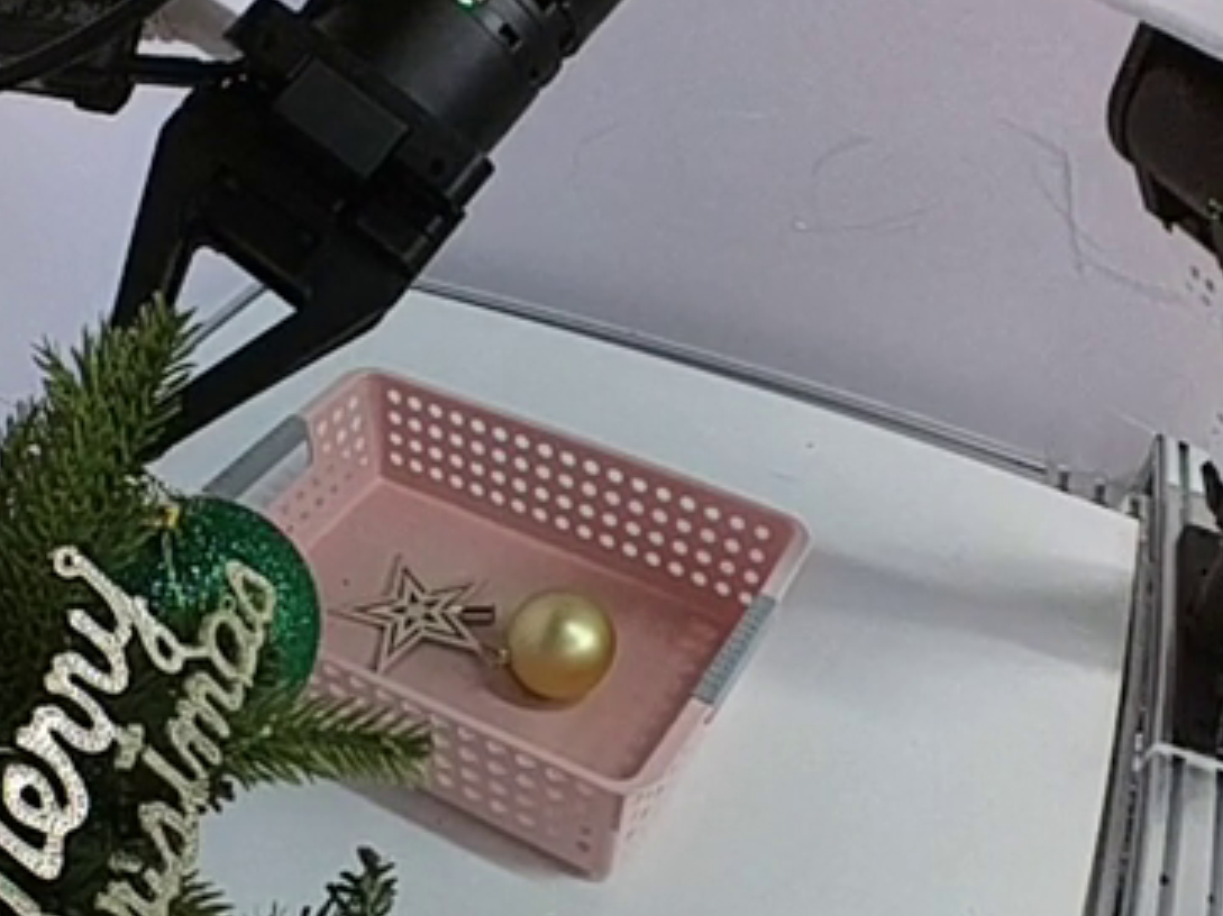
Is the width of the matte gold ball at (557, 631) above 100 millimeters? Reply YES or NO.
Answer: NO
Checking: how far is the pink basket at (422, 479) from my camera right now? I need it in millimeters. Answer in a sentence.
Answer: It's roughly 717 millimeters from the lens.
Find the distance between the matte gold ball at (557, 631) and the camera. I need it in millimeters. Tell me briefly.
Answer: Maybe 587 millimeters.
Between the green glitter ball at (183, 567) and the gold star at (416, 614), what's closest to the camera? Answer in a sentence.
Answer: I'd say the green glitter ball.
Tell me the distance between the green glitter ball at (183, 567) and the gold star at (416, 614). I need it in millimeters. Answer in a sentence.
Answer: I get 428 millimeters.
